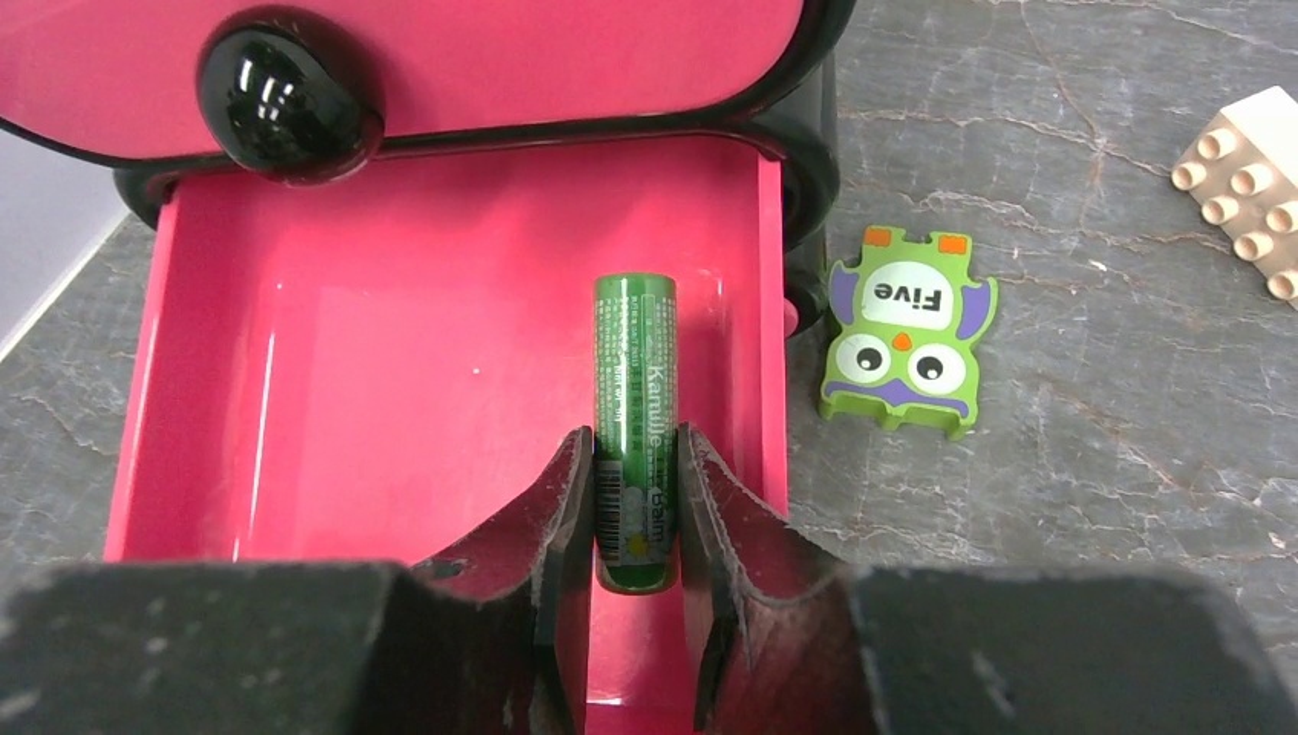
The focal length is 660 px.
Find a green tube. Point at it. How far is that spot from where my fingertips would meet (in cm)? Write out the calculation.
Where the fingertips would meet: pixel (638, 444), depth ≈ 15.0 cm
Green tube: pixel (632, 294), depth ≈ 14.3 cm
Forward = object depth - fingertip depth = 14.3 - 15.0 = -0.7 cm
Right of the fingertips ≈ -0.1 cm
Down from the fingertips ≈ -3.3 cm
Total distance = sqrt(forward^2 + right^2 + down^2) = sqrt((-0.7)^2 + (-0.1)^2 + (-3.3)^2) = 3.4 cm
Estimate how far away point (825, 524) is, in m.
0.219
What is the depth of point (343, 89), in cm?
11.4
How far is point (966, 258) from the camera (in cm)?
22.4
